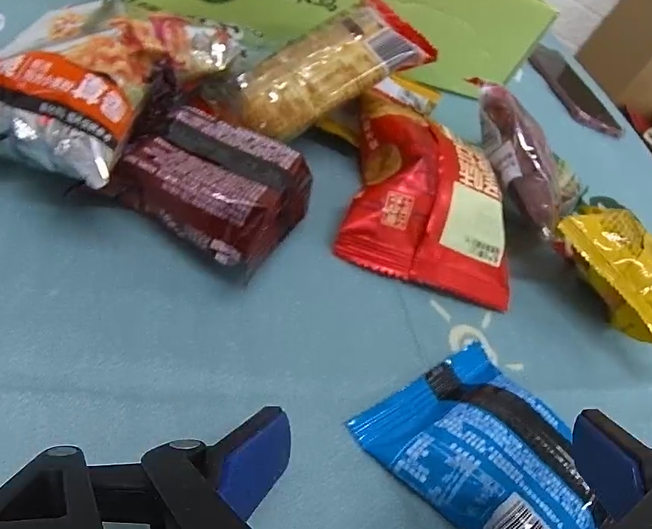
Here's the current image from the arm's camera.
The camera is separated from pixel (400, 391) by 19.9 centimeters.
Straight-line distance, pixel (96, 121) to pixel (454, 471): 15.9 centimeters.
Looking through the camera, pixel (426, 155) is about 24.4 centimeters away.
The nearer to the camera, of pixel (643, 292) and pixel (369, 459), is pixel (369, 459).
